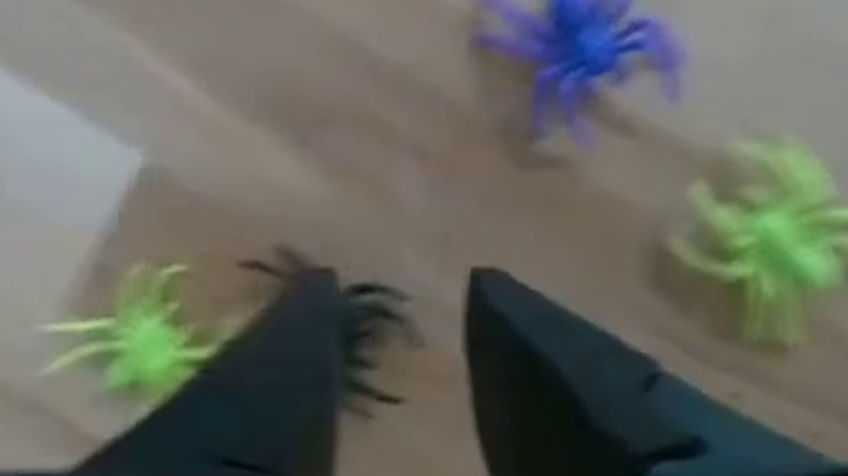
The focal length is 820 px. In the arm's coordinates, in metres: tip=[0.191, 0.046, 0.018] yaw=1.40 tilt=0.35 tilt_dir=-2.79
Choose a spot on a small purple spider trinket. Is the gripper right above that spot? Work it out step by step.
Small purple spider trinket: at (580, 39)
Spot straight below the gripper: (429, 257)
Gap right in the image ≈ 0.024 m
Gap up in the image ≈ 0.038 m
Image right, in the arm's axes = (cos(yaw), sin(yaw)) = (cos(1.40), sin(1.40)) = (0.170, 0.985)
Image up, in the arm's axes = (-sin(yaw), cos(yaw)) = (-0.985, 0.170)
Move = gap right × image right + gap up × image up = 0.024 × (0.170, 0.985) + 0.038 × (-0.985, 0.170) = (-0.033, 0.030) m
Goal = tip + move = (0.191, 0.046) + (-0.033, 0.030) = (0.158, 0.076) m
Distance to move = √((-0.033)² + 0.030²) = 0.045 m
Lined up (within 0.02 m)? 0.045 ≥ 0.02, so no
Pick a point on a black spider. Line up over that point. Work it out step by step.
Black spider: at (373, 298)
Spot straight below the gripper: (429, 257)
Gap right in the image ≈ -0.010 m
Gap up in the image ≈ -0.008 m
Image right, in the arm's axes = (cos(yaw), sin(yaw)) = (cos(1.40), sin(1.40)) = (0.170, 0.985)
Image up, in the arm's axes = (-sin(yaw), cos(yaw)) = (-0.985, 0.170)
Move = gap right × image right + gap up × image up = -0.010 × (0.170, 0.985) + (-0.008) × (-0.985, 0.170) = (0.006, -0.011) m
Goal = tip + move = (0.191, 0.046) + (0.006, -0.011) = (0.197, 0.035) m
Distance to move = √(0.006² + (-0.011)²) = 0.013 m
Lined up already (within 0.02 m)? 0.013 < 0.02, so yes
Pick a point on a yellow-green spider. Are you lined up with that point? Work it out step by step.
Yellow-green spider: at (786, 248)
Spot straight below the gripper: (429, 257)
Gap right in the image ≈ 0.058 m
Gap up in the image ≈ 0.003 m
Image right, in the arm's axes = (cos(yaw), sin(yaw)) = (cos(1.40), sin(1.40)) = (0.170, 0.985)
Image up, in the arm's axes = (-sin(yaw), cos(yaw)) = (-0.985, 0.170)
Move = gap right × image right + gap up × image up = 0.058 × (0.170, 0.985) + 0.003 × (-0.985, 0.170) = (0.007, 0.058) m
Goal = tip + move = (0.191, 0.046) + (0.007, 0.058) = (0.198, 0.104) m
Distance to move = √(0.007² + 0.058²) = 0.058 m
Lined up (within 0.02 m)? 0.058 ≥ 0.02, so no
